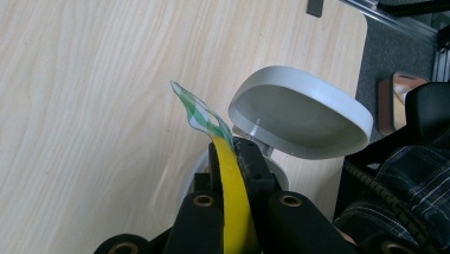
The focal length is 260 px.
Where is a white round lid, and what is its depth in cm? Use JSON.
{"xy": [290, 109], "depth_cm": 15.4}
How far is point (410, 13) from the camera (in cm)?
116.3
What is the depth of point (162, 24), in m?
0.302
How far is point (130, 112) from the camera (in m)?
0.281
